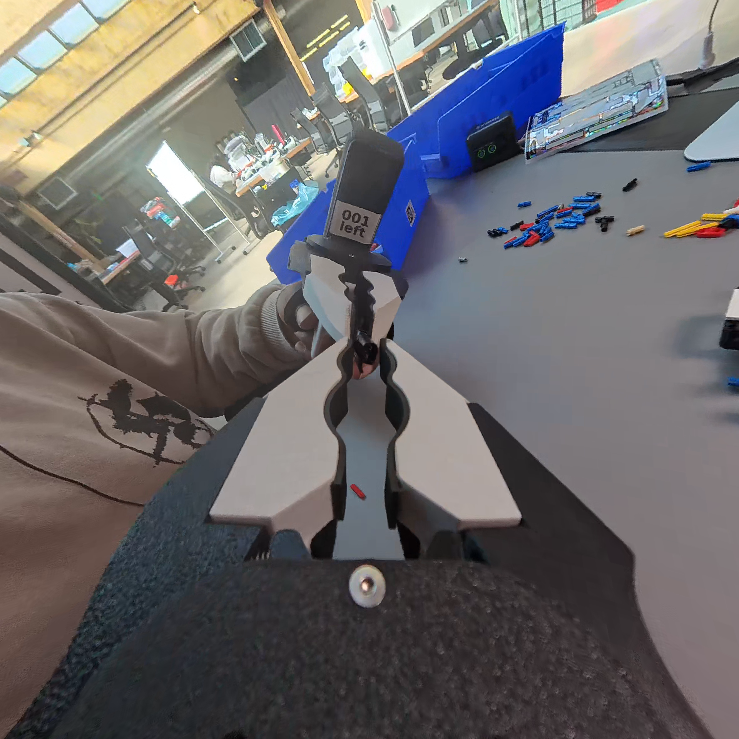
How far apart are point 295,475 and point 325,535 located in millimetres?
200

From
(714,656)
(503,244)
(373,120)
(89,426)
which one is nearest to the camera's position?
(714,656)

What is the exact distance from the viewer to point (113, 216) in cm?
496.4

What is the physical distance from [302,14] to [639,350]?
294.34 inches

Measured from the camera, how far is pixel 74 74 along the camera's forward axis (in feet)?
14.86

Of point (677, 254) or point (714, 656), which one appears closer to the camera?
point (714, 656)

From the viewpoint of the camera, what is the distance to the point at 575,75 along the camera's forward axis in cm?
264.9

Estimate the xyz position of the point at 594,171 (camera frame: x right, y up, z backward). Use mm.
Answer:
(281, 247, -387)

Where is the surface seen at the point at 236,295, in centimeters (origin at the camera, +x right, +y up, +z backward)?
(-145.6, 81.0, -340.6)

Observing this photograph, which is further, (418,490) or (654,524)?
(654,524)

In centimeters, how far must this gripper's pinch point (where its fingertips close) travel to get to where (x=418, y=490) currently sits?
9.4

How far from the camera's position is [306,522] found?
68 mm

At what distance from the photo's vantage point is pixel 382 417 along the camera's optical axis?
301 mm

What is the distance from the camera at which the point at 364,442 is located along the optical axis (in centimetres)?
29.2

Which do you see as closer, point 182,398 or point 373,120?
point 182,398

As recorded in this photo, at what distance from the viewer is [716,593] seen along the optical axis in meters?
0.14

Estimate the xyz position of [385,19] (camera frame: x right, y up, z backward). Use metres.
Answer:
(0.110, 2.476, -2.196)

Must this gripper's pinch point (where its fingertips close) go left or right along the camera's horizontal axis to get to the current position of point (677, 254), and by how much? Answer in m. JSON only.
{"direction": "right", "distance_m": 0.252}

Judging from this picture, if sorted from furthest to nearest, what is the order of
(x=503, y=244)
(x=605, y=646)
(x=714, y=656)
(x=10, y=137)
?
(x=10, y=137) → (x=503, y=244) → (x=714, y=656) → (x=605, y=646)

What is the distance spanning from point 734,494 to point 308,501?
0.21 metres

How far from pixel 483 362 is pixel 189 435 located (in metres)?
0.30

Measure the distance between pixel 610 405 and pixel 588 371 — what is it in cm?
3.1

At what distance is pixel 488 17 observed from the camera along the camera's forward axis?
2728 mm

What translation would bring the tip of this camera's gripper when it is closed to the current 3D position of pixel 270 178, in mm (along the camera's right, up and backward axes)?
(-797, 1514, -2332)

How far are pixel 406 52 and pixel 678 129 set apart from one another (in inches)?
158.49

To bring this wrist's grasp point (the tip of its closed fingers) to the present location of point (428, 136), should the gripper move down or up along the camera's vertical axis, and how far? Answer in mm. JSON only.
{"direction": "up", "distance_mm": 527}

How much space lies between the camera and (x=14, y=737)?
0.129 ft
